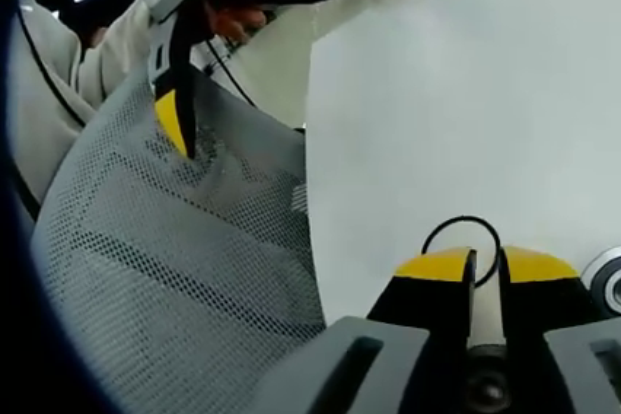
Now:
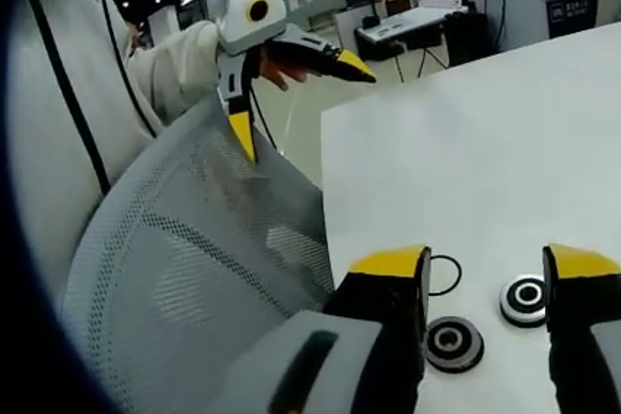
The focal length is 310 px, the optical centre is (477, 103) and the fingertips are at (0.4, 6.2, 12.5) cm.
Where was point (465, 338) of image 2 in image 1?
[506, 395]
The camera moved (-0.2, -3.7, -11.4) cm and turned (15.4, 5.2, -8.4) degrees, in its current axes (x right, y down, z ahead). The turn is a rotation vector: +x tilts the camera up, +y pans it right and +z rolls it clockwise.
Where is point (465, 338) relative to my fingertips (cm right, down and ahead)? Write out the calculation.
Same point in image 1: (506, 395)
Lens distortion: too large to triangulate
Depth ≈ 16.3 cm
Right of the camera ≈ -0.8 cm
Down from the camera ≈ 15.8 cm
Offset = (right, down, depth) − fingertips = (-0.8, 15.8, 16.3) − (0.4, 6.2, 12.5) = (-1.2, 9.6, 3.8) cm
Between the fingers? no
